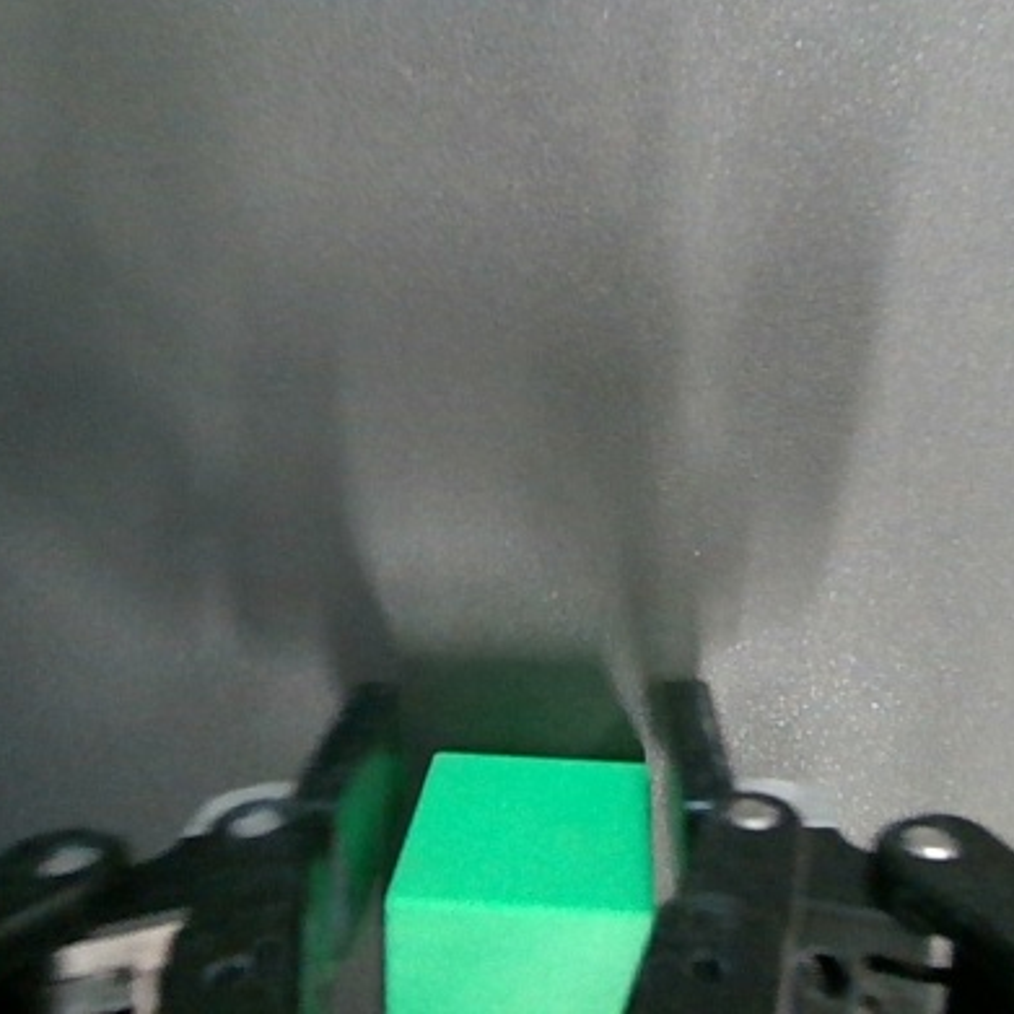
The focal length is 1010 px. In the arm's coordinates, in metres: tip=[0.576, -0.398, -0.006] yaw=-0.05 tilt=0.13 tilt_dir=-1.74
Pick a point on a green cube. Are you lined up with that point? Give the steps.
Green cube: at (522, 883)
Spot straight below the gripper: (533, 782)
Gap right in the picture ≈ 0.002 m
Gap up in the picture ≈ 0.013 m (measured in the arm's xy plane; from this camera angle, the point appears below the landing spot)
Picture right, in the arm's axes = (cos(yaw), sin(yaw)) = (cos(-0.05), sin(-0.05)) = (0.999, -0.050)
Picture up, in the arm's axes = (-sin(yaw), cos(yaw)) = (0.050, 0.999)
Move = gap right × picture right + gap up × picture up = 0.002 × (0.999, -0.050) + 0.013 × (0.050, 0.999) = (0.003, 0.013) m
Target = tip + move = (0.576, -0.398) + (0.003, 0.013) = (0.579, -0.385) m
Distance to move = √(0.003² + 0.013²) = 0.013 m
Lined up (within 0.02 m)? 0.013 < 0.02, so yes
